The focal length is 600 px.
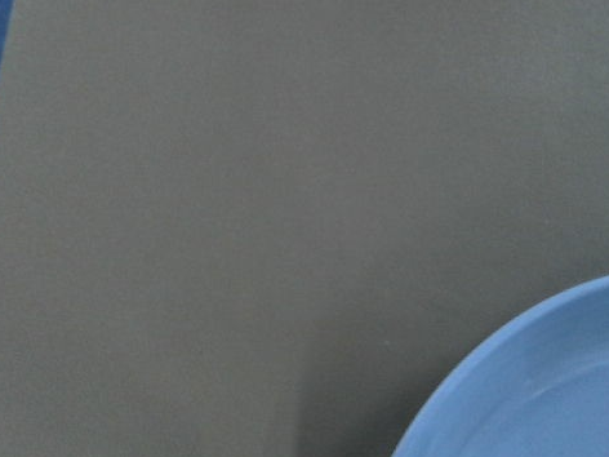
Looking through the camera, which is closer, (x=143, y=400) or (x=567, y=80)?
(x=143, y=400)

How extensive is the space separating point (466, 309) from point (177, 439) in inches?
3.68

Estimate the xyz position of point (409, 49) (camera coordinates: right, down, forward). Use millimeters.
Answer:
(34, -58, 194)

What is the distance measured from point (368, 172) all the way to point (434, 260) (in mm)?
34

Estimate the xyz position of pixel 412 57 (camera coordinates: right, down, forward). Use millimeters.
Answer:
(35, -55, 194)

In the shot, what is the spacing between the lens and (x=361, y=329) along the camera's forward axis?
0.18 m

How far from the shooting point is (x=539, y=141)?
19.3 cm

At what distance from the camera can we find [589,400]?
0.18 metres

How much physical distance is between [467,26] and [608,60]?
0.166 feet

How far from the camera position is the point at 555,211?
190 mm

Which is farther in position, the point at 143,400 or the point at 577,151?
the point at 577,151

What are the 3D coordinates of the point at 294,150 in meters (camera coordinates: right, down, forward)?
(-0.003, -0.024, 0.186)

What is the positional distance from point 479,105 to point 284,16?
6.9cm

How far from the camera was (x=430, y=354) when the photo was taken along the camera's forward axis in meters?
0.18

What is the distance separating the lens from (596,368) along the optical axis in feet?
0.58

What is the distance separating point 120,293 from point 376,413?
0.270 feet

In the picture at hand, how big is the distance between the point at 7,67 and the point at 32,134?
0.86 inches

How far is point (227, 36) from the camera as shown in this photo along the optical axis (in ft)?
0.62

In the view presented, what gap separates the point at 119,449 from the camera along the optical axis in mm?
168

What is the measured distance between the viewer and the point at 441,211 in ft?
0.61
